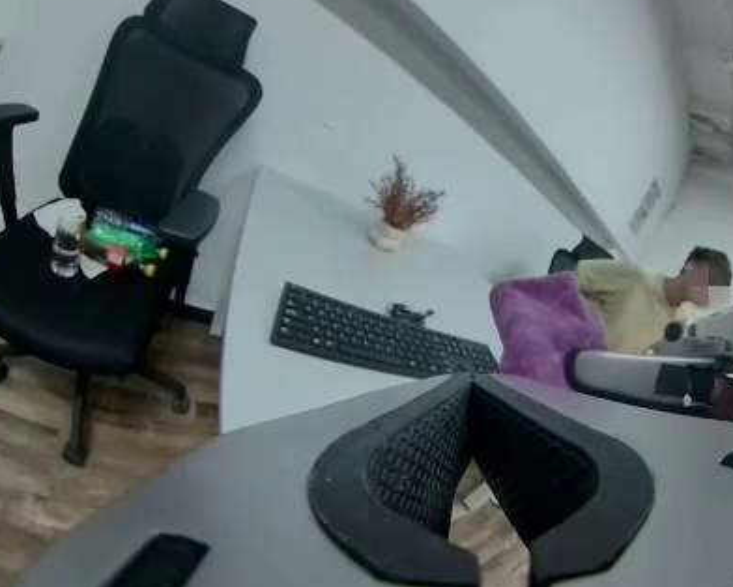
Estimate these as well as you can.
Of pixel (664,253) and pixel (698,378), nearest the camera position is pixel (698,378).
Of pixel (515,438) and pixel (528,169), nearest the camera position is pixel (515,438).
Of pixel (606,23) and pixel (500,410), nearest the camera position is pixel (500,410).
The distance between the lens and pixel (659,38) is 0.68 metres.
